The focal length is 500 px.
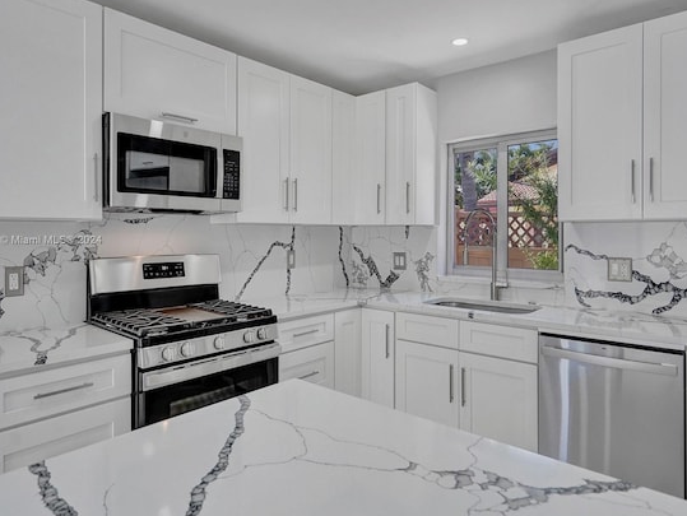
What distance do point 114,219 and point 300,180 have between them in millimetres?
1063

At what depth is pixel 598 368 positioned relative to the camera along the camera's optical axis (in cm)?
219

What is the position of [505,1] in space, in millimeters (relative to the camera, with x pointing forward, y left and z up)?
(2244, -747, 1184)

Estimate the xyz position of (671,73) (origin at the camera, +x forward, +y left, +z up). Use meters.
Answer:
(2.17, -1.46, 0.83)

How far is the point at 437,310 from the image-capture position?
2743 mm

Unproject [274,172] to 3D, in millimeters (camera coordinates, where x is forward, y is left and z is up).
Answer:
(2844, 396, 494)

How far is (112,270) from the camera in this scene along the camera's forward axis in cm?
243

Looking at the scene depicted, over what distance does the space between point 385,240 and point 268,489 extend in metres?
3.03

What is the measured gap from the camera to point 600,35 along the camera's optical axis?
7.70 feet

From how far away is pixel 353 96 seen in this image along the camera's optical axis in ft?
11.8

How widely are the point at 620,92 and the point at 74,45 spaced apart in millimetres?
2424

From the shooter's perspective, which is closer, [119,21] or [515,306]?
[119,21]

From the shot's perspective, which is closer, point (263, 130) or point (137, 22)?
point (137, 22)

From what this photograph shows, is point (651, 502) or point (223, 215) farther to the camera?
point (223, 215)

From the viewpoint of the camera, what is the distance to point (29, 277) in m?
2.21

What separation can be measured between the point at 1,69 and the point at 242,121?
111 cm

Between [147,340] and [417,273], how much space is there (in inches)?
79.8

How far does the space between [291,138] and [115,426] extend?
1.78 m

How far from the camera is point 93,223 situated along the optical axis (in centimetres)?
241

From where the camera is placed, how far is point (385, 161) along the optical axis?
328cm

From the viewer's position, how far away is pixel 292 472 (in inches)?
32.4

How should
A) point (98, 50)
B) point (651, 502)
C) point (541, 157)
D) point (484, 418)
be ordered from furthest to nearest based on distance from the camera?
point (541, 157) → point (484, 418) → point (98, 50) → point (651, 502)

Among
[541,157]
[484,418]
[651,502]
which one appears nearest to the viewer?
[651,502]
